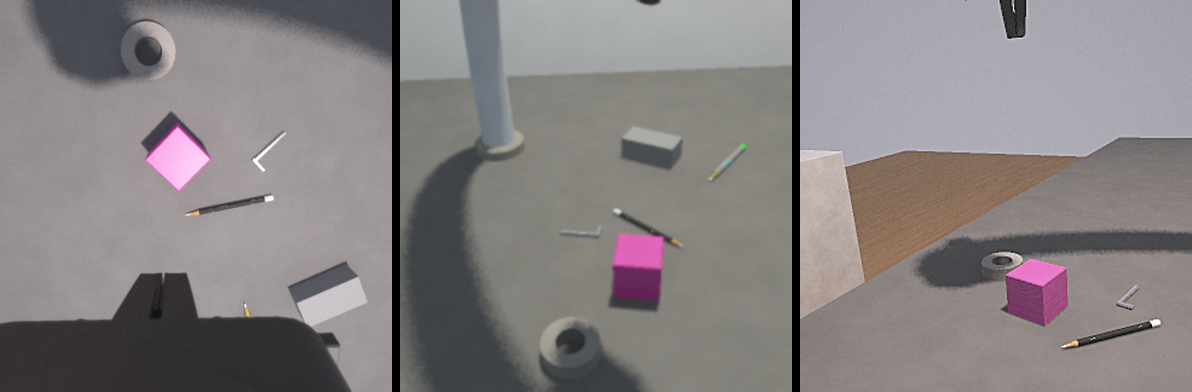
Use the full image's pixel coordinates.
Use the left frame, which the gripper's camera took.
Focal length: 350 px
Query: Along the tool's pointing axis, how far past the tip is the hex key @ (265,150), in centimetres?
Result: 32.7 centimetres
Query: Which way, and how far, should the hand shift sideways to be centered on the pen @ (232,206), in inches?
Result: 2.7 inches to the right
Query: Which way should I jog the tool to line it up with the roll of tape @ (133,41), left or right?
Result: left
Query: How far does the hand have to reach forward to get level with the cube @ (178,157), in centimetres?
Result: 27.3 centimetres
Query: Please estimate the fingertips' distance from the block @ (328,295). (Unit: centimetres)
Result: 41.1 centimetres
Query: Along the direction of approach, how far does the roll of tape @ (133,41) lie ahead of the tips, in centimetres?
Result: 30.4 centimetres
